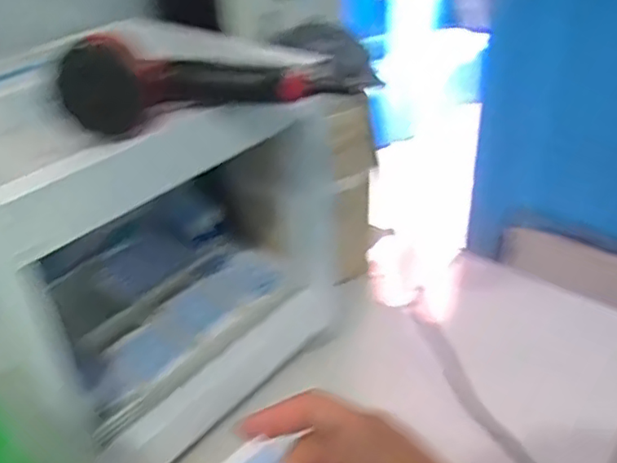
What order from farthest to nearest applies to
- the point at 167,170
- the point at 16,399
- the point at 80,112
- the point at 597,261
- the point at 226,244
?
the point at 597,261, the point at 226,244, the point at 16,399, the point at 167,170, the point at 80,112

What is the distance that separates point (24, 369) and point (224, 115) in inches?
12.92

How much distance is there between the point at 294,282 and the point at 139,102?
15.12 inches

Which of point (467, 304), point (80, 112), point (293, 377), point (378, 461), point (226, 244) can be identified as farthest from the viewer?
point (467, 304)

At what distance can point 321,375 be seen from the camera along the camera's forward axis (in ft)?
2.577

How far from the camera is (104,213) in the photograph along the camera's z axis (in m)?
0.555

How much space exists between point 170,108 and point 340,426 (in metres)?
0.289

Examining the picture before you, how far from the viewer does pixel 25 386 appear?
0.637 m

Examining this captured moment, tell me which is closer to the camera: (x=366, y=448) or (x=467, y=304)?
(x=366, y=448)

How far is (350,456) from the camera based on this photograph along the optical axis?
34.6 cm

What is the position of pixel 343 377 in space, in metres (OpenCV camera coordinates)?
(0.043, 0.180, 0.787)

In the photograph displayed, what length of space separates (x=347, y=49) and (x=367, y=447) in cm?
58.7

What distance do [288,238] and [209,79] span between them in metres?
0.346

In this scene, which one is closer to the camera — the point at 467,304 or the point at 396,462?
the point at 396,462

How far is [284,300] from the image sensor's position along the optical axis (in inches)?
28.85

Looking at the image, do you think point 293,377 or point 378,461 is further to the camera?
point 293,377

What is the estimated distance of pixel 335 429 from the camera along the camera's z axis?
1.157 ft

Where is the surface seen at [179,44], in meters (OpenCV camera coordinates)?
(-0.139, -0.202, 0.692)

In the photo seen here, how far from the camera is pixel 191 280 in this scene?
30.77 inches

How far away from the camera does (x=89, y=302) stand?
31.31 inches

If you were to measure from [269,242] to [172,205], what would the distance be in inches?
5.32

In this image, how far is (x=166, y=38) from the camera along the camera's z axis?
691 millimetres

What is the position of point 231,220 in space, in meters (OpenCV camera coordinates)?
(-0.103, -0.015, 0.851)
